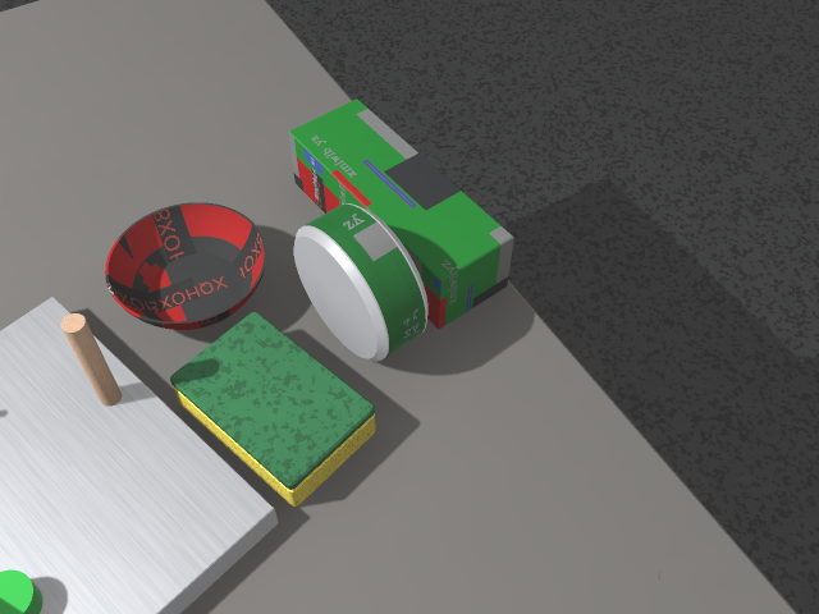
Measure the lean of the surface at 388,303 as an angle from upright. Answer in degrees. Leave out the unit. 33
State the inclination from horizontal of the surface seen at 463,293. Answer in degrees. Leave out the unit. 90
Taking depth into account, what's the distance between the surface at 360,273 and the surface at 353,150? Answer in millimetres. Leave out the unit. 131
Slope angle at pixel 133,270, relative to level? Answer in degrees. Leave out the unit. 55
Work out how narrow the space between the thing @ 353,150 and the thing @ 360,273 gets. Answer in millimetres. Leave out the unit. 17
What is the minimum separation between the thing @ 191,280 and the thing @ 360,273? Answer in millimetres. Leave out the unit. 20
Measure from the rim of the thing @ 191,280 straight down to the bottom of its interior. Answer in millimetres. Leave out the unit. 27
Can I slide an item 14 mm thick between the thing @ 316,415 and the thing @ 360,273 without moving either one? yes
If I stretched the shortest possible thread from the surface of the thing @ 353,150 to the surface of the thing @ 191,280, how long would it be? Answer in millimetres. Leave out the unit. 53
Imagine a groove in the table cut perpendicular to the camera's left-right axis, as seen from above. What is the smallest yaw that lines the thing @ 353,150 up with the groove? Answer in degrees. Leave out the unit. 38
